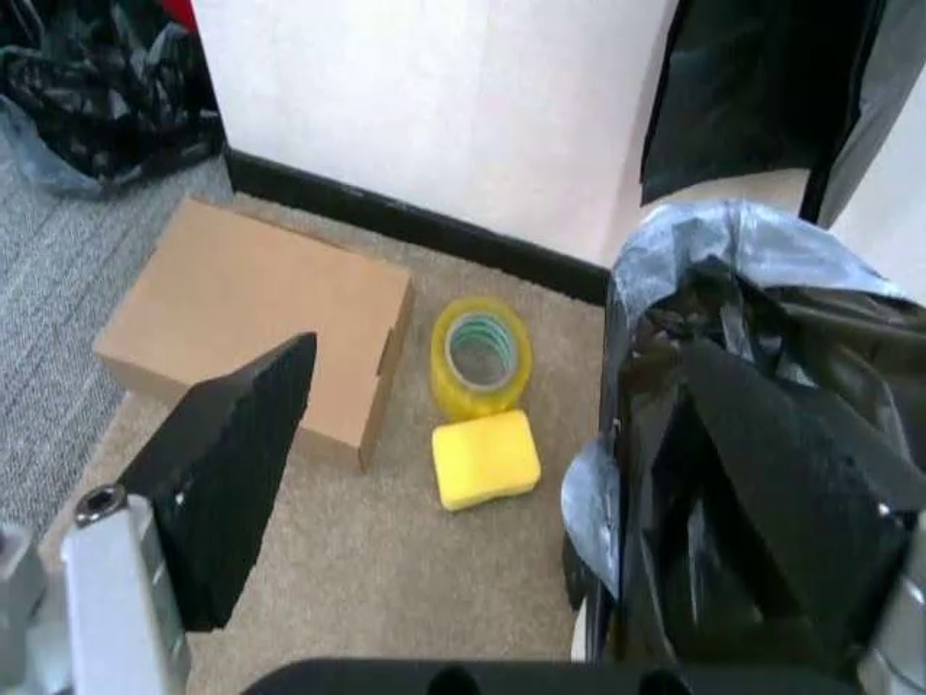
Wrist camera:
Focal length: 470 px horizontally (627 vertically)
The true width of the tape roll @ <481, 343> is 11.9cm.
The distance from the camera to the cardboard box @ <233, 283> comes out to 53.4cm.
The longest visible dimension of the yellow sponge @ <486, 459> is 11.4cm.
